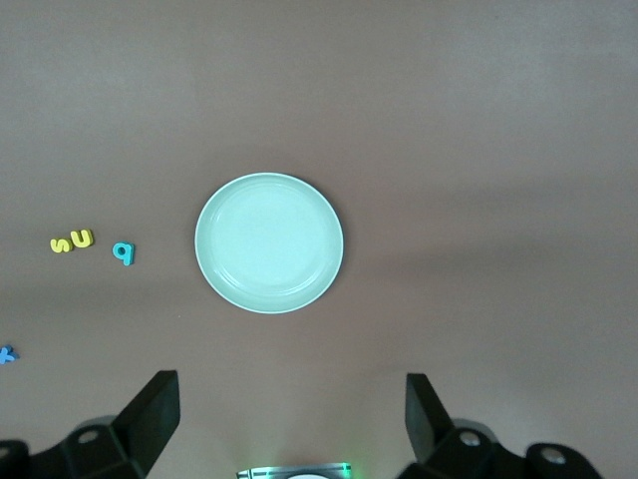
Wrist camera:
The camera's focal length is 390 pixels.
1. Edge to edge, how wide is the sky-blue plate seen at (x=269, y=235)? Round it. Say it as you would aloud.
Twenty centimetres
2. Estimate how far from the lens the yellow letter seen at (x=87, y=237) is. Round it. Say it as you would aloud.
Fifty-two centimetres
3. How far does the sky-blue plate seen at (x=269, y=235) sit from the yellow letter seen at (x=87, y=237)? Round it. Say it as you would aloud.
Twenty-five centimetres
